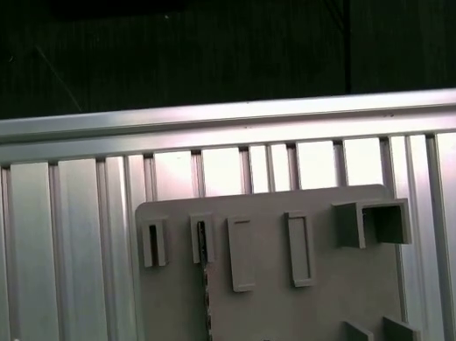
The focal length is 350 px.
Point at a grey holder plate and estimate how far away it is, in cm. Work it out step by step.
Location: (289, 284)
Edges: (143, 314), (399, 296)
Size in the image = √((399 − 143)² + (314 − 296)²) = 257 px
Real size ≈ 20.9 cm
Depth = focal length × real size / size in the image = 350 × 20.9 / 257 = 28.5 cm
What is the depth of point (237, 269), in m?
0.267
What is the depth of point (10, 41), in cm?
110.8
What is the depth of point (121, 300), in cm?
28.2
